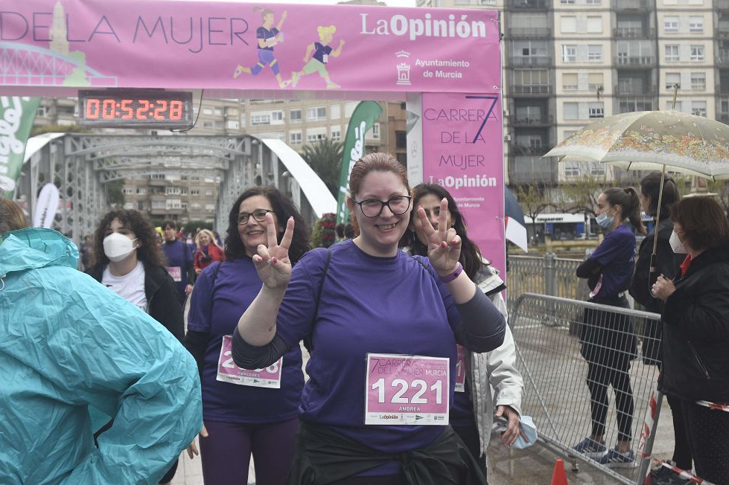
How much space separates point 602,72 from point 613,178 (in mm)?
16742

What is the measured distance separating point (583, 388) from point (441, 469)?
133 inches

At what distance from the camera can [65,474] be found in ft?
6.06

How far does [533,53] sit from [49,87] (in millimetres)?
70104

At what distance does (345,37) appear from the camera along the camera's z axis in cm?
692

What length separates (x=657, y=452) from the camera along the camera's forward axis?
579cm

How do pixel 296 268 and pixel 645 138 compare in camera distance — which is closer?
pixel 296 268

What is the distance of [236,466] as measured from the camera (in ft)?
11.1

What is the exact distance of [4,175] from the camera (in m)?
8.66

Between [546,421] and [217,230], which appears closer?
[546,421]

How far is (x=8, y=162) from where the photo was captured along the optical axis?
886cm

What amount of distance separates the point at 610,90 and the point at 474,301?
241 feet

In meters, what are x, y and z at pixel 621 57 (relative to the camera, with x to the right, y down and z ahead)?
(23.89, -17.21, 71.33)

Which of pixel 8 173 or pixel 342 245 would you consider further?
pixel 8 173

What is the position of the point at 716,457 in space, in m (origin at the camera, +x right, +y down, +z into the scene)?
(1.80, 1.10, 3.92)

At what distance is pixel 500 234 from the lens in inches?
287

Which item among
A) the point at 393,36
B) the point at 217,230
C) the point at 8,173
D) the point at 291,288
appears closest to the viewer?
the point at 291,288

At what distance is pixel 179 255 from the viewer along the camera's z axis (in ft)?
36.9

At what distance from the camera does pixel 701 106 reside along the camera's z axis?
7163cm

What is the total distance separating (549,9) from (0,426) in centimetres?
7483

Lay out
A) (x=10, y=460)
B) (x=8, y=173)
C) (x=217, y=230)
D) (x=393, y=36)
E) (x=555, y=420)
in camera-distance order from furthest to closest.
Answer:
(x=217, y=230) → (x=8, y=173) → (x=393, y=36) → (x=555, y=420) → (x=10, y=460)

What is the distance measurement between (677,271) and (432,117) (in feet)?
9.25

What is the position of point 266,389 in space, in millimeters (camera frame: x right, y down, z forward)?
(-443, 662, 3449)
